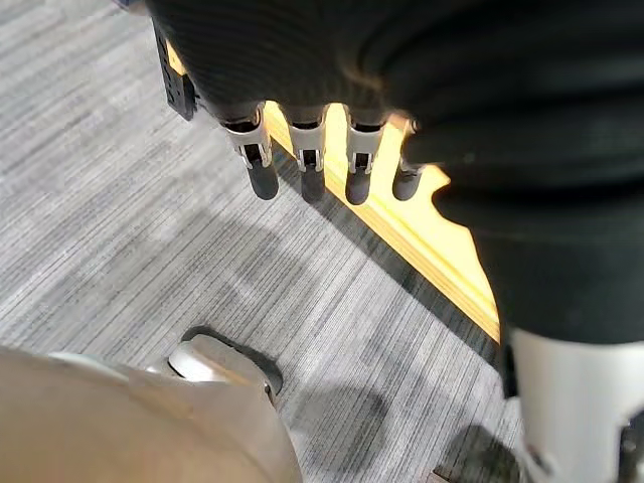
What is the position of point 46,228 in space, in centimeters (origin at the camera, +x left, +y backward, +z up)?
(42.7, -44.9, 3.2)

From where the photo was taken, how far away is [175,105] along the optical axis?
548 mm

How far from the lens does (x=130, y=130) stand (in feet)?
1.69

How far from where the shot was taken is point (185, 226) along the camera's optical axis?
51.0 centimetres

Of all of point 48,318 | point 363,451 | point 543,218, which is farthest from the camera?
point 363,451

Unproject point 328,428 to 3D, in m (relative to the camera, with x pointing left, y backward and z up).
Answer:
(0.009, -0.524, -0.305)

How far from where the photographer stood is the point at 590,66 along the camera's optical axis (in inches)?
1.59

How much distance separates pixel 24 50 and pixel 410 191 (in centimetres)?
71.6

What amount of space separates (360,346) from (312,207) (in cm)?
28.1

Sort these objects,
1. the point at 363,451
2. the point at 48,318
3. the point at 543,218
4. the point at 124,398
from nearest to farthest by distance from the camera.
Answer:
the point at 543,218, the point at 124,398, the point at 48,318, the point at 363,451

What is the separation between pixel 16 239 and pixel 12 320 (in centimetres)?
11.5

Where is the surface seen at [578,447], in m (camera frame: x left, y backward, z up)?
(-0.051, -0.064, -0.041)

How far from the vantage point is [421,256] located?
1.503ft

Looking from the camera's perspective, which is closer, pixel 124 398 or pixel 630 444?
pixel 630 444

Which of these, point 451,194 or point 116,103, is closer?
point 451,194

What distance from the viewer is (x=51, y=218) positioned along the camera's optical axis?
45.4 centimetres

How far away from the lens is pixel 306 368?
53.0 cm

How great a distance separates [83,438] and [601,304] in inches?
5.36

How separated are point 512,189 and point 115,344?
0.55m

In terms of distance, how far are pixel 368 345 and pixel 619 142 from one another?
572 mm

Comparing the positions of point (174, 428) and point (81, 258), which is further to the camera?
point (81, 258)

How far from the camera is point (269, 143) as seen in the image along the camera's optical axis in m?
0.14

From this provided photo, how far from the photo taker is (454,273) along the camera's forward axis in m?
0.44
